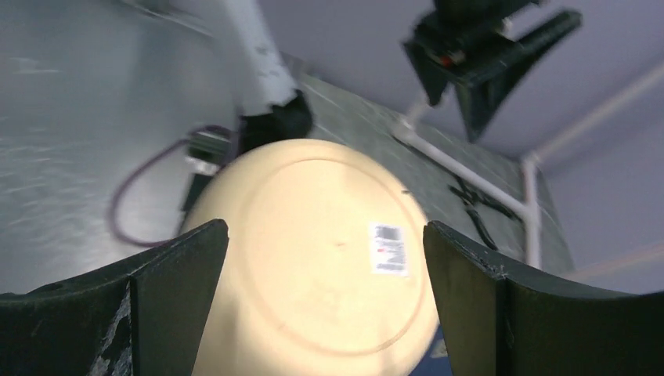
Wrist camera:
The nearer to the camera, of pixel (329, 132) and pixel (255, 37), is pixel (255, 37).
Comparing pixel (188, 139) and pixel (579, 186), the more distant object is pixel (579, 186).
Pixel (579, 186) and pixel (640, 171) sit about 12.7cm from each other.
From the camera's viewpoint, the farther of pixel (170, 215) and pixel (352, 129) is pixel (352, 129).
